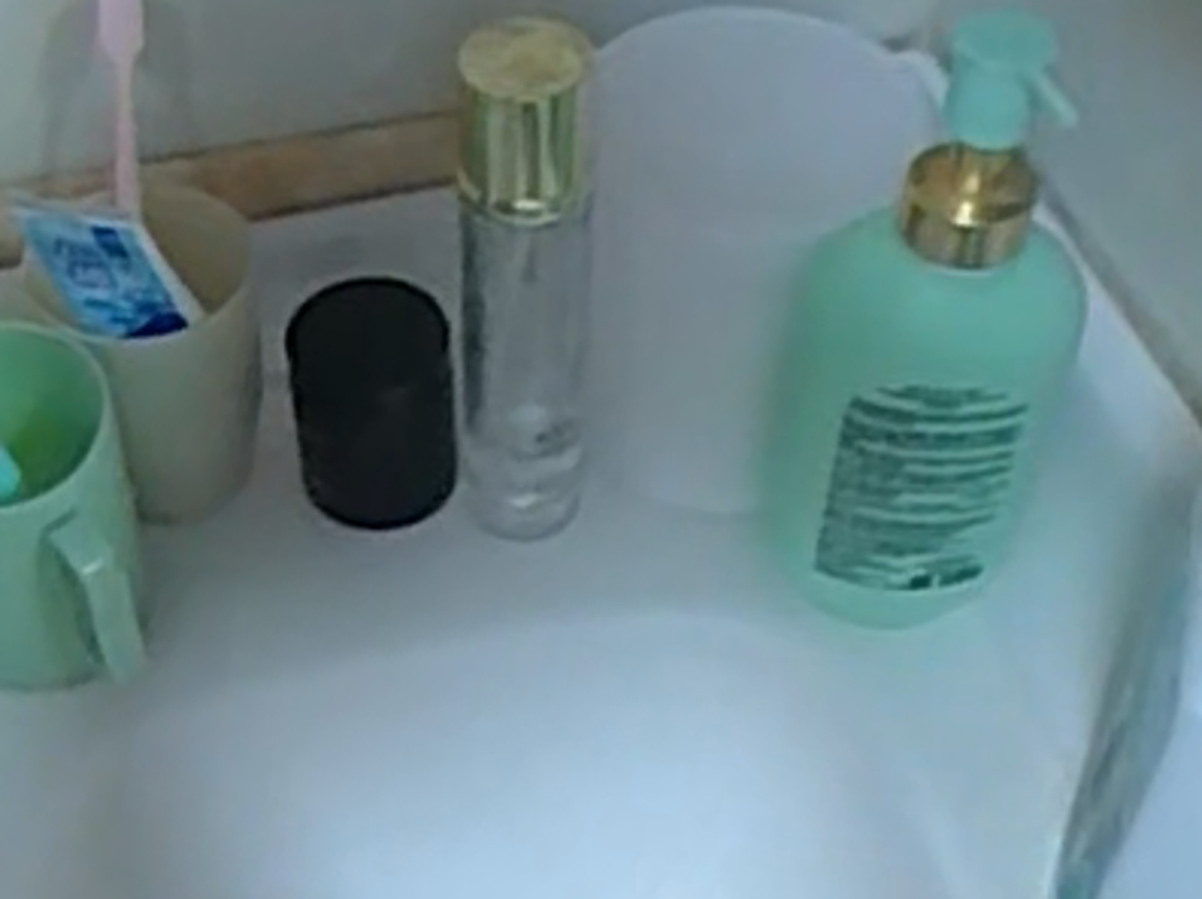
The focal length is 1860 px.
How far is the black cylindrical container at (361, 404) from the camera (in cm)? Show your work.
Edge pixels: (362, 276), (384, 530)
Actual size ≈ 9.1 cm
Size in the image = √((384 - 362)² + (530 - 276)²) = 255 px
Distance from the camera = focal length × actual size / size in the image = 1860 × 9.1 / 255 = 66.4 cm
